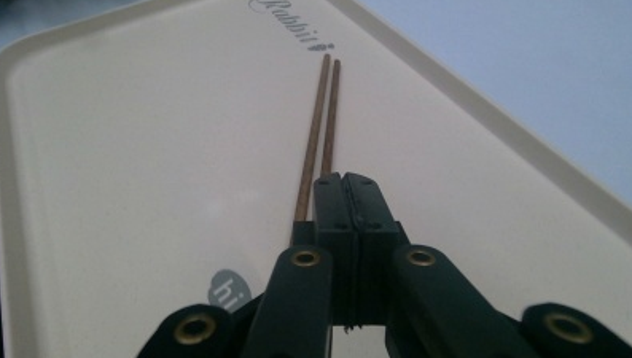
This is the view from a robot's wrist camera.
For pixel 93,326 and pixel 430,102, which is farther from the camera? Answer in a sentence.
Pixel 430,102 is the farther one.
For pixel 96,333 and pixel 80,182, which is farther from the camera? Answer in a sentence.
Pixel 80,182 is the farther one.
For pixel 105,266 and pixel 234,116, which is farther from the camera? Answer in a sentence.
Pixel 234,116 is the farther one.
how far away is pixel 499,252 from the camera in this shot
Tell me briefly.
167 mm.
Give an estimate of the distance between pixel 93,326 and pixel 430,102. Answer in a sentence.
That's roughly 220 mm.
